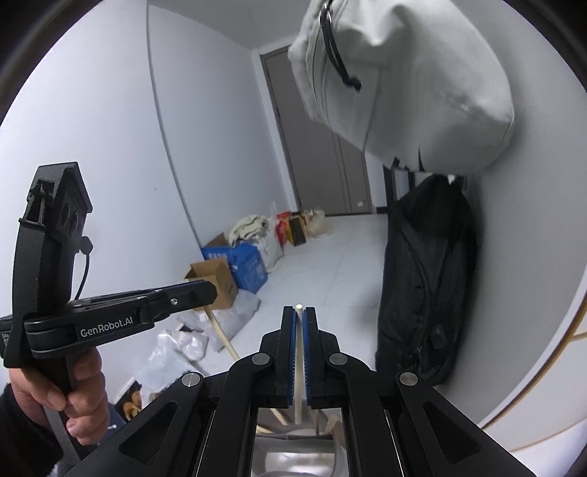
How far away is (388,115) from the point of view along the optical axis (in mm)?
167

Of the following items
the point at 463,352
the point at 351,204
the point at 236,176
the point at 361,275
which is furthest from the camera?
the point at 351,204

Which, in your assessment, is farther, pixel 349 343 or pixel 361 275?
pixel 361 275

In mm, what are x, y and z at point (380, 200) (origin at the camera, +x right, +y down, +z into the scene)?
(834, -557, 2181)

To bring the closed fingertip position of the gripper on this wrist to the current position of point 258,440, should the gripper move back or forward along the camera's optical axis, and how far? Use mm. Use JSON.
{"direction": "forward", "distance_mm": 66}

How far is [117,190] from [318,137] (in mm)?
1888

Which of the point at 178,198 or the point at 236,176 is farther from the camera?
the point at 236,176

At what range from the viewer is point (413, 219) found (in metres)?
0.288

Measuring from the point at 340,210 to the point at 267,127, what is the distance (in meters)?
1.204

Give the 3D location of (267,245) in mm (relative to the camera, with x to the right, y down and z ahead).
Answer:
(-223, -67, 1560)

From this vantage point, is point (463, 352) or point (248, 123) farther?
point (248, 123)

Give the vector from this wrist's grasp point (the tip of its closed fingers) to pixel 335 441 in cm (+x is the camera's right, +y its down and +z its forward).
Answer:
(3.6, 16.2, 4.7)

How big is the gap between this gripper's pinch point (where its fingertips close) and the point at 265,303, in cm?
124.1

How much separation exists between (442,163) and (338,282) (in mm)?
1220

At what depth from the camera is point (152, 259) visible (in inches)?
39.53

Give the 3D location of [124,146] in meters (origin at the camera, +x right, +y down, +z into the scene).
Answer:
(-0.890, -0.548, 0.786)

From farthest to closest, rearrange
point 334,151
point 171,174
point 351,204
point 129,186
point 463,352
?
point 351,204
point 334,151
point 171,174
point 129,186
point 463,352

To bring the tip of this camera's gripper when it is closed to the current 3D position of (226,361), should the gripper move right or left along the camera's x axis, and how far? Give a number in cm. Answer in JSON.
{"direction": "left", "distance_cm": 35.7}

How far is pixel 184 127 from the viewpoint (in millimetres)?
1146

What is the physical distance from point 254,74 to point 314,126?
2.979 ft

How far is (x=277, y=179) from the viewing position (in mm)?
2282

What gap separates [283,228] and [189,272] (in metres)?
0.919

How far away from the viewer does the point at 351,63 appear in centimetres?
13.0

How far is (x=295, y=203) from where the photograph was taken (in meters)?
2.513

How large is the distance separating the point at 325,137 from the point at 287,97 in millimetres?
614

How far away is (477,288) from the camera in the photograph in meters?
0.256

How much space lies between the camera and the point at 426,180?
31.7cm
